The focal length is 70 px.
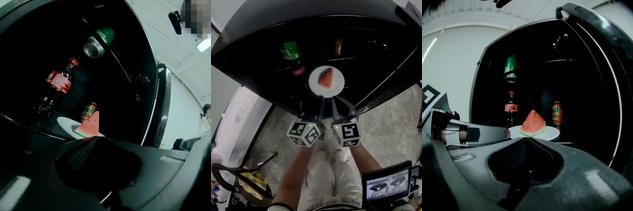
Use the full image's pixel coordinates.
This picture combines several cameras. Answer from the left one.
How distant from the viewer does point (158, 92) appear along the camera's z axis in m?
0.243

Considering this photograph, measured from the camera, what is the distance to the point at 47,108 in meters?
0.124

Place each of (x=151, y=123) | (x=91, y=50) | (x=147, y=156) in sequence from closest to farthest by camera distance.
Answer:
(x=147, y=156) < (x=91, y=50) < (x=151, y=123)

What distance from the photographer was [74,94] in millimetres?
327

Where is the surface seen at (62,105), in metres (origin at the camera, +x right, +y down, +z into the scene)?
(-0.189, 0.002, 0.284)

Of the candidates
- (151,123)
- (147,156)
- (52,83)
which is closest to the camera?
(147,156)

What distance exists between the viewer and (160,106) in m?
0.225

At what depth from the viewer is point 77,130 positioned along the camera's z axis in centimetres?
14.2

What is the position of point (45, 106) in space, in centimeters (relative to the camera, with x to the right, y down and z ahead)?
(-12.4, 0.3, 12.0)

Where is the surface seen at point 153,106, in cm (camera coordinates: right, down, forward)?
(17.4, 0.4, 23.7)

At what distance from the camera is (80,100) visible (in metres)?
0.354

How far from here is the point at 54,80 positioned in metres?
0.120

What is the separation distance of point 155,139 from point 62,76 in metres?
0.314

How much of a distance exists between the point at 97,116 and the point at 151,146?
20.2 centimetres

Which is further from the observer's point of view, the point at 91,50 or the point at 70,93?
the point at 70,93

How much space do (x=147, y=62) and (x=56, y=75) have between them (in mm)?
321

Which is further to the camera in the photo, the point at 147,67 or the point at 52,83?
the point at 147,67

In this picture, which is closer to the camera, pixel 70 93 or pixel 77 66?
pixel 77 66

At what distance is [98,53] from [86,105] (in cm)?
23.7

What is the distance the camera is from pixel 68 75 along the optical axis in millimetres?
141

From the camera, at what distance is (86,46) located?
0.476 feet

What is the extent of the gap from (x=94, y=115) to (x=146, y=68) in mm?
288

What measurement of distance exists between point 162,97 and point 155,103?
35 mm
